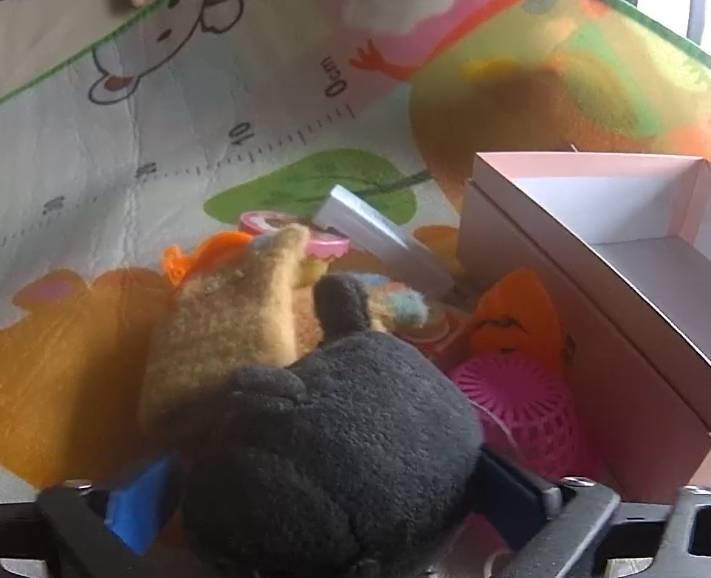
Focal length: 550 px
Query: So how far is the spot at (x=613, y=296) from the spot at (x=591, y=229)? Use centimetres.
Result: 15.9 centimetres
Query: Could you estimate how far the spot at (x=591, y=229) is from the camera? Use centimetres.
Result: 32.9 centimetres
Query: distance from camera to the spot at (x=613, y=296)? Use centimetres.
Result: 18.6 centimetres
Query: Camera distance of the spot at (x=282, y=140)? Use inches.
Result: 19.1 inches
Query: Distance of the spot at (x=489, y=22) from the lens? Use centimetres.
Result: 41.8 centimetres
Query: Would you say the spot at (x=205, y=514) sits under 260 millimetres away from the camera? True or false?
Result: True
